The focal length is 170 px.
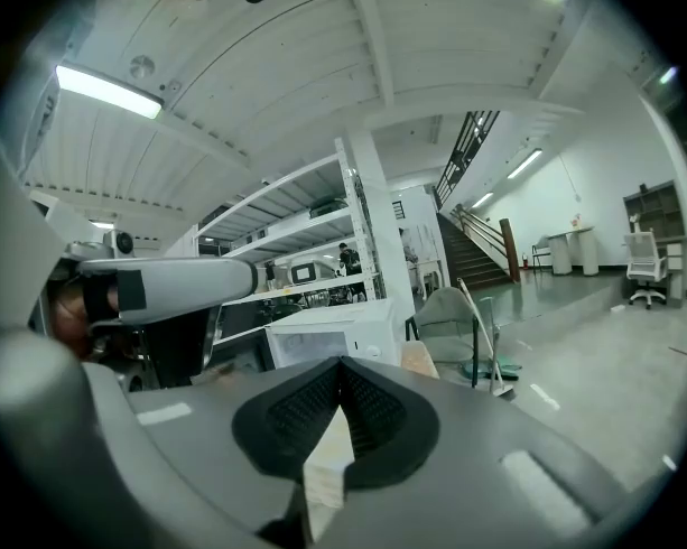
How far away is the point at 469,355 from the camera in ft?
2.585

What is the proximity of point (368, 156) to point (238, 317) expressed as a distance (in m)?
1.746

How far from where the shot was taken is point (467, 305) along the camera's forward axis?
40.29 inches

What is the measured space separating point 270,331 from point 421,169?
328.40 inches

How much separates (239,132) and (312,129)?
33.55 inches

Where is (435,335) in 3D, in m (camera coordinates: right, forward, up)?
(0.756, 1.247, -0.504)

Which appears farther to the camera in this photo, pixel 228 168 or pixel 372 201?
pixel 228 168

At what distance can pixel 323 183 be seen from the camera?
1.325 metres

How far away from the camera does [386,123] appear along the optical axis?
1462 millimetres

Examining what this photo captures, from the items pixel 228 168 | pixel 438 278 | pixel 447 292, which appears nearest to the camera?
pixel 447 292

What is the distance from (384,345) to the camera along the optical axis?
380 millimetres

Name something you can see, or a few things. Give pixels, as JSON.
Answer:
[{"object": "microwave", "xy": [326, 333]}]

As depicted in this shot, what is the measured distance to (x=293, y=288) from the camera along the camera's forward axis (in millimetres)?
1137

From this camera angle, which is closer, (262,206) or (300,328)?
(300,328)

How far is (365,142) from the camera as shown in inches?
53.97

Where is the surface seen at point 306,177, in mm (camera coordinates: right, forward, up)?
(-287, 1193, 751)

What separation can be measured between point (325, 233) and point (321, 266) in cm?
32.1

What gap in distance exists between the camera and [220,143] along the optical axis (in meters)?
1.411
